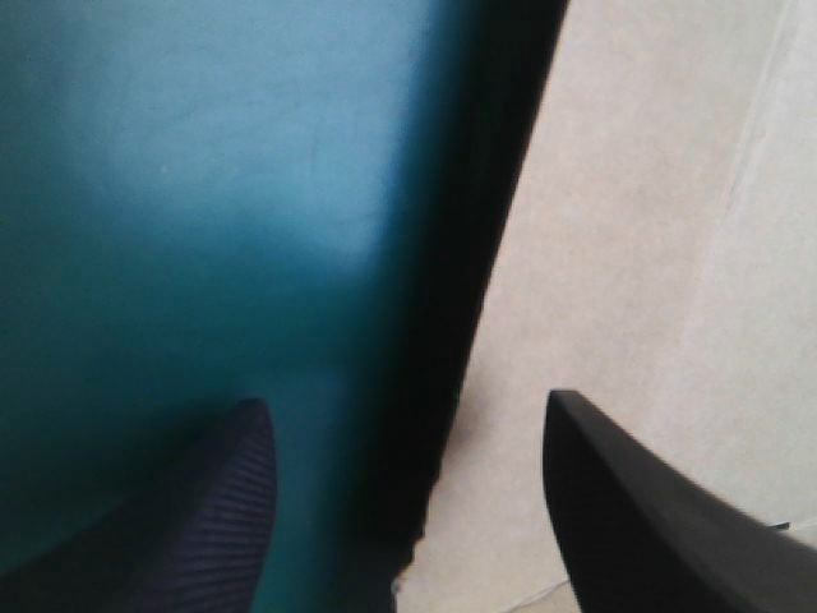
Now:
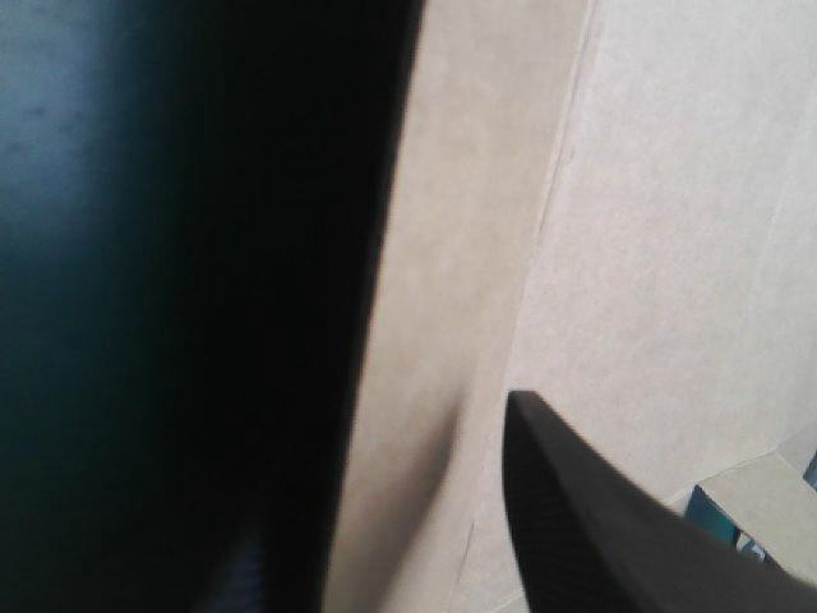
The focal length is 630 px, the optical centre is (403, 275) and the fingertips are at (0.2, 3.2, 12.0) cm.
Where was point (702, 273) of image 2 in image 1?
out of view
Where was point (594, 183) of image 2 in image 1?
[780, 165]
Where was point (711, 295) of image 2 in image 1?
out of view
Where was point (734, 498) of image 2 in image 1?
out of view
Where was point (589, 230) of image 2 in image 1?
[774, 208]
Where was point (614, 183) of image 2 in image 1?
[796, 169]
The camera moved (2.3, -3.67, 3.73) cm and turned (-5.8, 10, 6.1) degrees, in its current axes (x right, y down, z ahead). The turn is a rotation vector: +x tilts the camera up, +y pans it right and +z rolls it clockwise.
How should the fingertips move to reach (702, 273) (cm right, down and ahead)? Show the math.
Match in image 1: out of view, so can't triangulate
Depth ≈ 22.4 cm
Right of the camera = (x - centre x) * depth / focal length = (702 - 403) * 22.4 / 630 = 10.6 cm
Down from the camera = (y - centre y) * depth / focal length = (273 - 275) * 22.4 / 630 = -0.1 cm
From the fingertips = (right, down, depth) - fingertips = (10.6, -0.1, 22.4) - (0.2, 3.2, 12.0) = (10.4, -3.3, 10.4) cm
If I closed now, would that point be between the fingertips? no
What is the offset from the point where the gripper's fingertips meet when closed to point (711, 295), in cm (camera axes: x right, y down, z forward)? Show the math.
Match in image 1: out of view, so can't triangulate
Depth ≈ 23.5 cm
Right of the camera = (x - centre x) * depth / focal length = (711 - 403) * 23.5 / 630 = 11.5 cm
Down from the camera = (y - centre y) * depth / focal length = (295 - 275) * 23.5 / 630 = 0.7 cm
From the fingertips = (right, down, depth) - fingertips = (11.5, 0.7, 23.5) - (0.2, 3.2, 12.0) = (11.3, -2.5, 11.5) cm
If I closed now, would that point be between the fingertips? no
